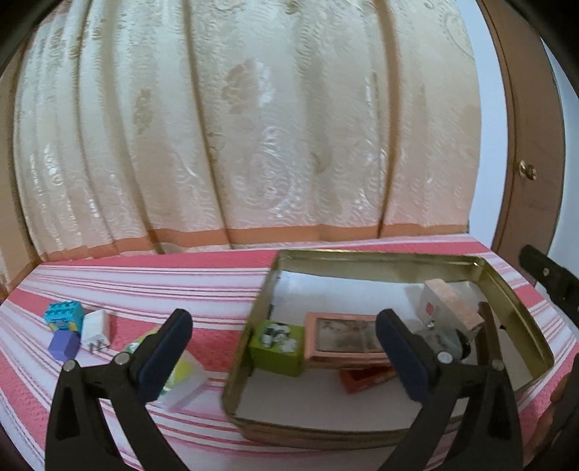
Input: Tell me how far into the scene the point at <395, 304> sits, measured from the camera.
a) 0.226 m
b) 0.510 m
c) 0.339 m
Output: a
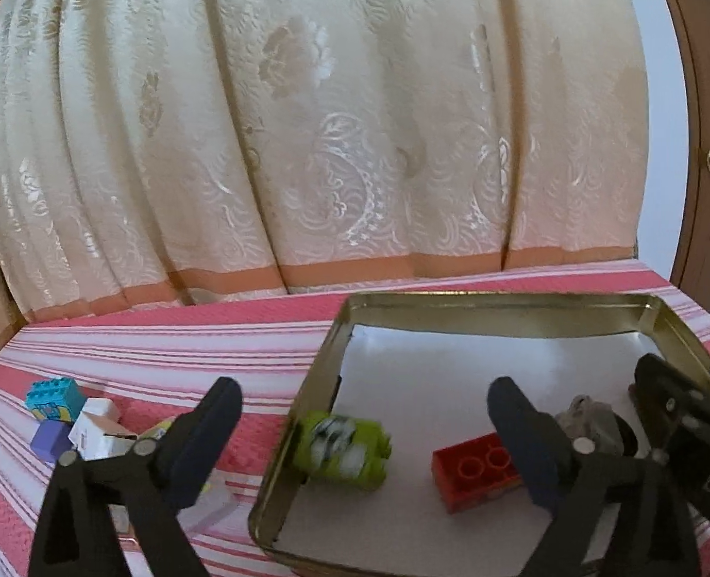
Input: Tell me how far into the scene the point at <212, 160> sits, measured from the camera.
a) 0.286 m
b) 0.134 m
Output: a
